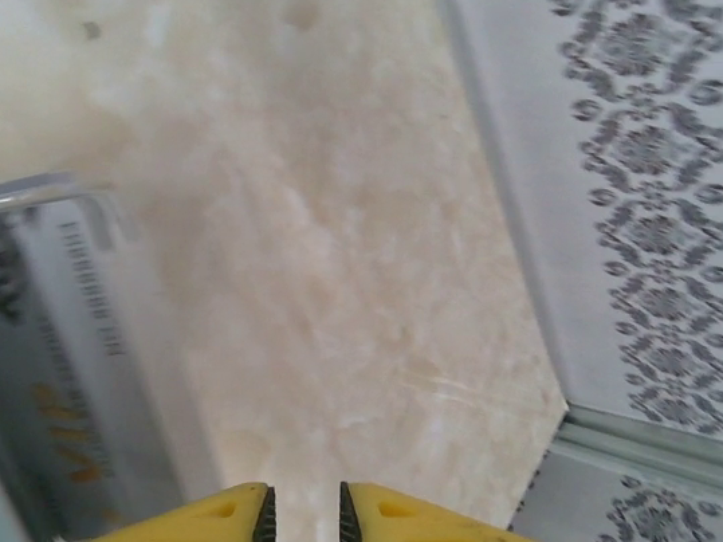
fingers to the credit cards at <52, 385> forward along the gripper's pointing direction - 0.019 m
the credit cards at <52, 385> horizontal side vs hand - Left
